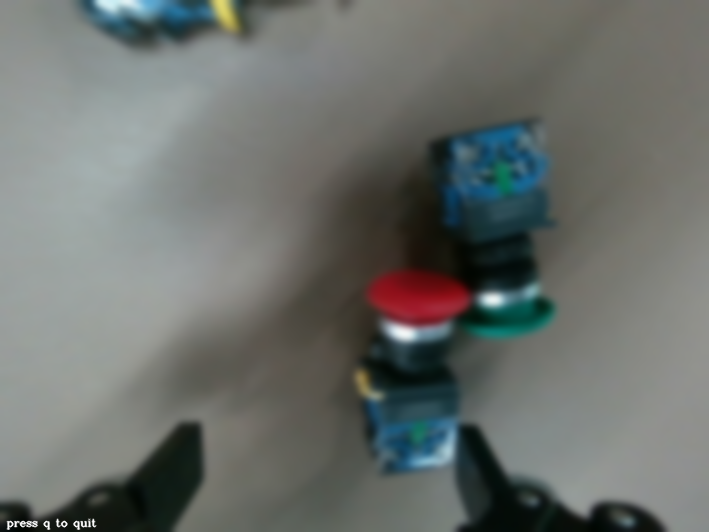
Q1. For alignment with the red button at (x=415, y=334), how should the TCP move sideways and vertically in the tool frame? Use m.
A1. 0.031 m right, then 0.039 m up

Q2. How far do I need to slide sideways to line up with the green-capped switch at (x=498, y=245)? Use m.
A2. 0.062 m right

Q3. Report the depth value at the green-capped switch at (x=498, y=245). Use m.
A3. 0.158 m

